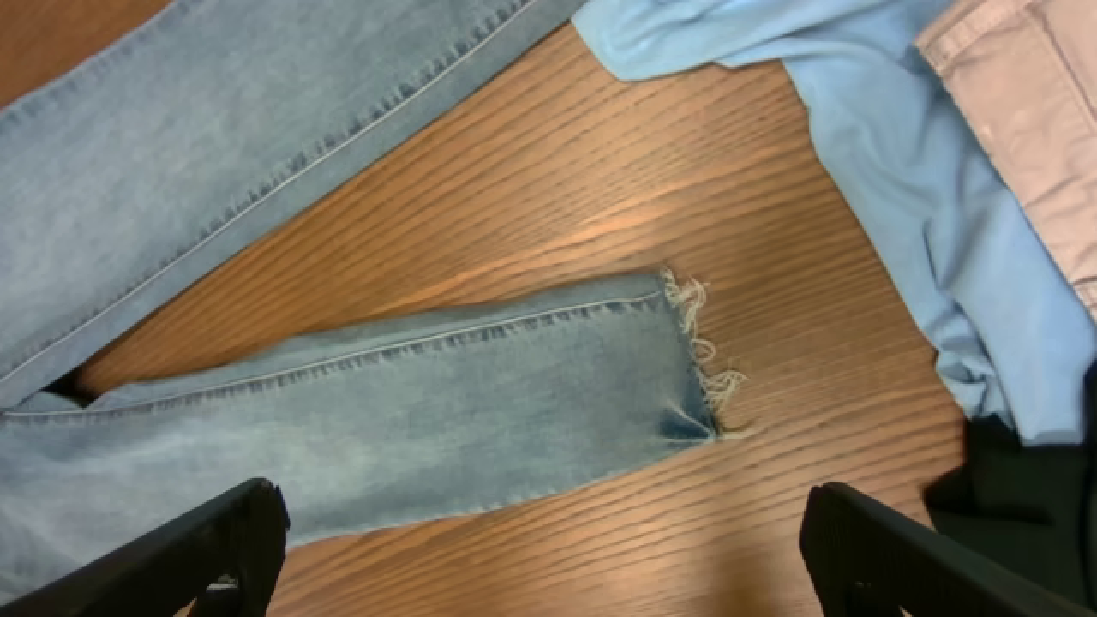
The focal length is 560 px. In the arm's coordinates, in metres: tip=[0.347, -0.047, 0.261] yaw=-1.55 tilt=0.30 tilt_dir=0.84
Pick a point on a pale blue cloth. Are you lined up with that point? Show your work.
Pale blue cloth: pixel (984, 290)
Going straight down, the gripper lands at: (640, 268)
Gap right in the picture ≈ 0.180 m
Gap up in the picture ≈ 0.000 m
Picture right, in the arm's axes = (cos(yaw), sin(yaw)) = (cos(-1.55), sin(-1.55)) = (0.021, -1.000)
Picture up, in the arm's axes = (-sin(yaw), cos(yaw)) = (1.000, 0.021)
Move = gap right × picture right + gap up × picture up = 0.180 × (0.021, -1.000) + 0.000 × (1.000, 0.021) = (0.004, -0.180) m
Target = tip + move = (0.347, -0.047) + (0.004, -0.180) = (0.351, -0.227) m
Length of the move = √(0.004² + (-0.180)²) = 0.180 m
Lined up (within 0.02 m)? 0.180 ≥ 0.02, so no
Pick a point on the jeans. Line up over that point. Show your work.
Jeans: pixel (463, 410)
Going straight down, the gripper lands at: (640, 268)
Gap right in the picture ≈ -0.121 m
Gap up in the picture ≈ -0.110 m
Picture right, in the arm's axes = (cos(yaw), sin(yaw)) = (cos(-1.55), sin(-1.55)) = (0.021, -1.000)
Picture up, in the arm's axes = (-sin(yaw), cos(yaw)) = (1.000, 0.021)
Move = gap right × picture right + gap up × picture up = -0.121 × (0.021, -1.000) + (-0.110) × (1.000, 0.021) = (-0.113, 0.119) m
Target = tip + move = (0.347, -0.047) + (-0.113, 0.119) = (0.234, 0.072) m
Length of the move = √((-0.113)² + 0.119²) = 0.164 m
Lined up already (within 0.02 m)? 0.164 ≥ 0.02, so no
